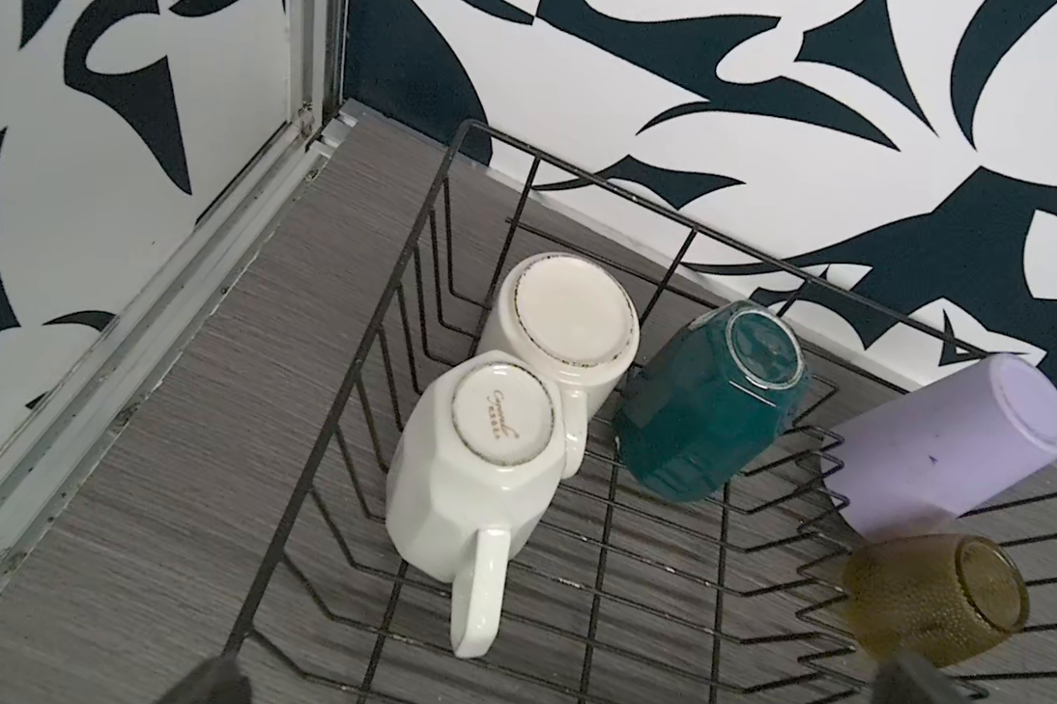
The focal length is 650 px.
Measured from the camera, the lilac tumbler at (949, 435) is 38.1 centimeters away.
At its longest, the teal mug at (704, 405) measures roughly 12.6 centimeters.
